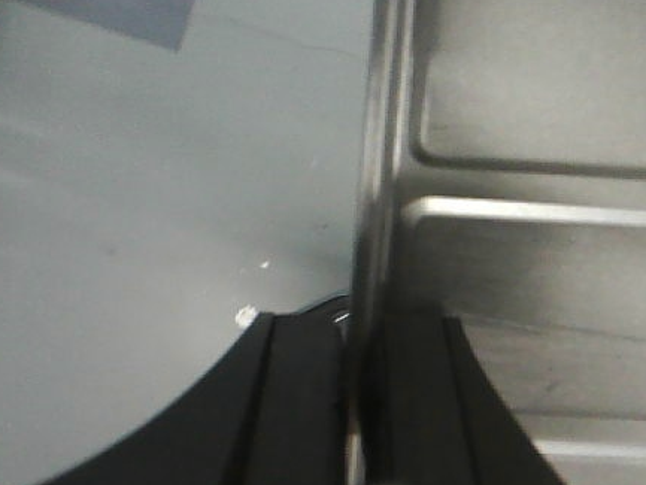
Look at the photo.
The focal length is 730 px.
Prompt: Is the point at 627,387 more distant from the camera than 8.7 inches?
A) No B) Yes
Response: A) No

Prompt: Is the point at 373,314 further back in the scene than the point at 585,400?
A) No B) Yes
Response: A) No

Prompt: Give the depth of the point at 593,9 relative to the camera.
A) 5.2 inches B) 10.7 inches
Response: A) 5.2 inches

